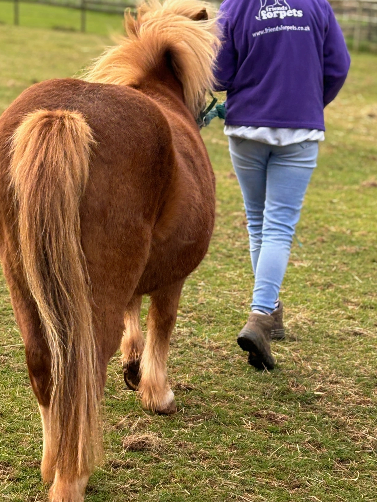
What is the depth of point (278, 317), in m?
3.54
